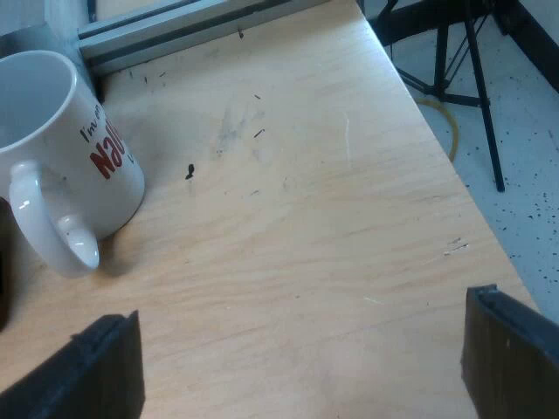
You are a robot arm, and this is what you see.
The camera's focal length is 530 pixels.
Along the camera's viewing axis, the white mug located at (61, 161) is 29.1 cm out.
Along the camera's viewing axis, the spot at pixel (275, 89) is 39.7 cm out.
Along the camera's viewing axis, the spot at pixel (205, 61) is 43.0 cm out.
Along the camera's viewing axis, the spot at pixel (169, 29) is 42.6 cm out.
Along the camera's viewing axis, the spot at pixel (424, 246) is 30.2 cm out.
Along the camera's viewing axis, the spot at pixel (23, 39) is 36.2 cm out.
